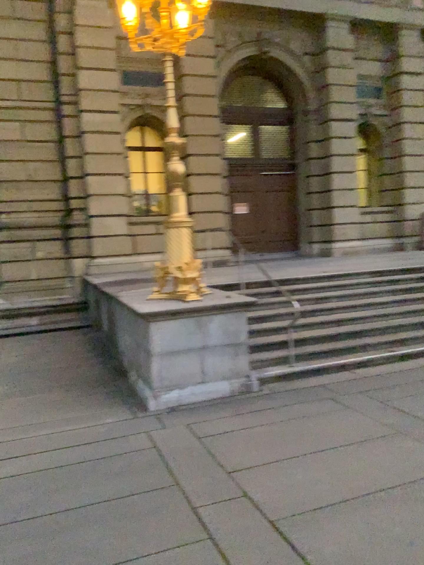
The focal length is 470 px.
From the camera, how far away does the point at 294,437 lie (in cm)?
427

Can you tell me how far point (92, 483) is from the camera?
143 inches

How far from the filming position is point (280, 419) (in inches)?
185

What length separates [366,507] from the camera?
121 inches

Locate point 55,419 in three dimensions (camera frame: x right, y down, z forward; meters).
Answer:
(-1.65, 1.51, 4.97)

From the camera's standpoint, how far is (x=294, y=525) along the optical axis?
2.95 meters

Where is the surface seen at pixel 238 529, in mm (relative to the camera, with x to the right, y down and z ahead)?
(172, 1593, 2953)

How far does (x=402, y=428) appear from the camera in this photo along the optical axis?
427cm

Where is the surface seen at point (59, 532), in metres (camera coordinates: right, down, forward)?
(-0.97, 1.64, 3.02)

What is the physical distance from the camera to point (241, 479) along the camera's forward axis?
3.58 meters

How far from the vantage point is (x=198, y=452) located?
407 centimetres

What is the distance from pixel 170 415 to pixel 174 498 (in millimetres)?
1653

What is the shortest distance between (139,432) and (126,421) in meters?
0.35

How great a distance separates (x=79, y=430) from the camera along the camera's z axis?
4.68 metres
